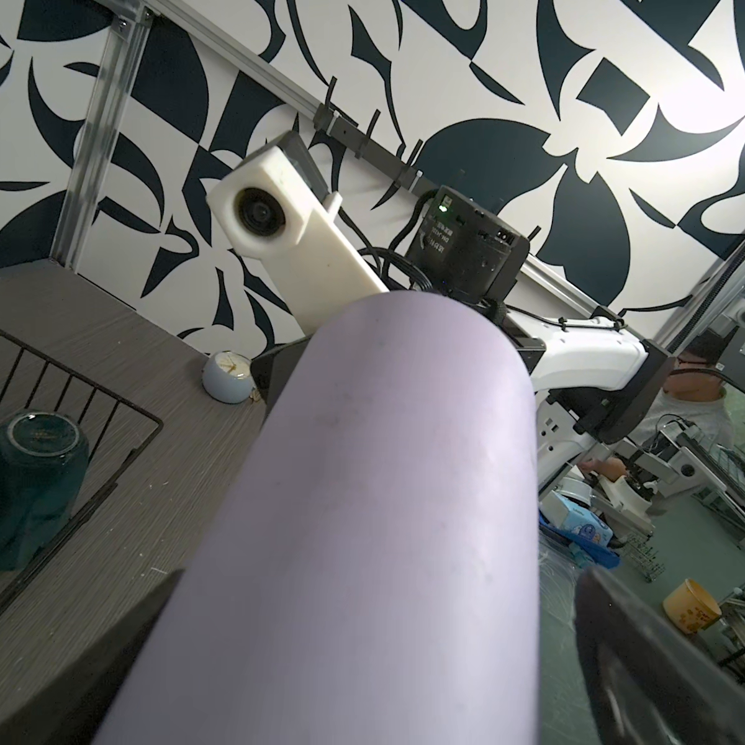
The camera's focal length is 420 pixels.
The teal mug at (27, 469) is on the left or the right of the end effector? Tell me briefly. My answer: left.
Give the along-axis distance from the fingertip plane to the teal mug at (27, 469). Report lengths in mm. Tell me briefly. Approximately 187 mm.
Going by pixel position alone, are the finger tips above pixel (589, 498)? No.
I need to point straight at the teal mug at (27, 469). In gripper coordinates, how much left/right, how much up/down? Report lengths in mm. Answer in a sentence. The gripper should go 268 mm left and 125 mm down.
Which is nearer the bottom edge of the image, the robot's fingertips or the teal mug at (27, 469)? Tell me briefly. The robot's fingertips are closer to the bottom edge than the teal mug at (27, 469).
